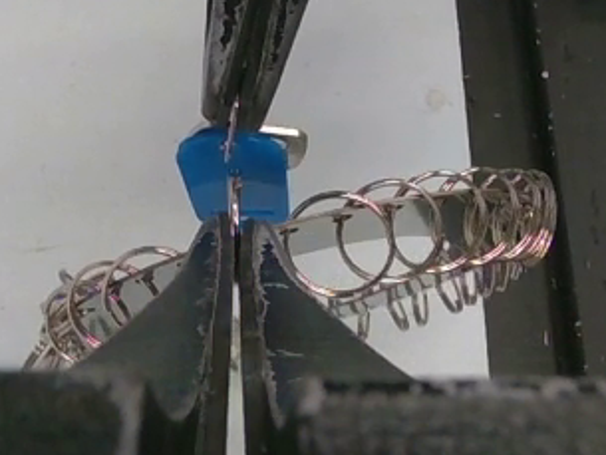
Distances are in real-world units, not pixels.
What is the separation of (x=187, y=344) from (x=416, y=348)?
0.296m

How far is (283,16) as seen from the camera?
0.417ft

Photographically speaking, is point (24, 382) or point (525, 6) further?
point (525, 6)

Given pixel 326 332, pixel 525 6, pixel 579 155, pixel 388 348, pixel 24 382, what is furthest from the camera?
pixel 525 6

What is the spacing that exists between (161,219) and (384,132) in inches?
4.92

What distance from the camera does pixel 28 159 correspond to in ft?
1.357

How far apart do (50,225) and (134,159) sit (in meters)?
0.055

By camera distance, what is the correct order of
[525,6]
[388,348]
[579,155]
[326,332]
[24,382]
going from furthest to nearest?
[525,6]
[579,155]
[388,348]
[326,332]
[24,382]

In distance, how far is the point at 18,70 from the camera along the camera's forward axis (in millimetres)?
432

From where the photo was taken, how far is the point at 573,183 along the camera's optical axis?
39.5cm

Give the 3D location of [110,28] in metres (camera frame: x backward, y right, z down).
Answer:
(-0.439, -0.113, -0.116)

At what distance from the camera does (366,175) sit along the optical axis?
1.322 feet

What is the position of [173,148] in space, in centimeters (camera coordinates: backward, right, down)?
(-41.3, -7.0, -4.3)

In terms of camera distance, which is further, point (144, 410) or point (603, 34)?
point (603, 34)

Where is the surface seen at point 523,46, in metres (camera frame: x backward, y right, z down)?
(-0.430, 0.122, -0.100)

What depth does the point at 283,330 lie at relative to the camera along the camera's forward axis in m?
0.093

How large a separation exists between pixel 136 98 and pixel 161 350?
35.7cm

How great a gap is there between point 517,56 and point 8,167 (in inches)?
11.25

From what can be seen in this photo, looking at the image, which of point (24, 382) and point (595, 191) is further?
point (595, 191)

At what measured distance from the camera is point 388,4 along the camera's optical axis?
43.5 cm

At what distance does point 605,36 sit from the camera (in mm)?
420

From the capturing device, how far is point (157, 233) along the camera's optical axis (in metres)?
0.397
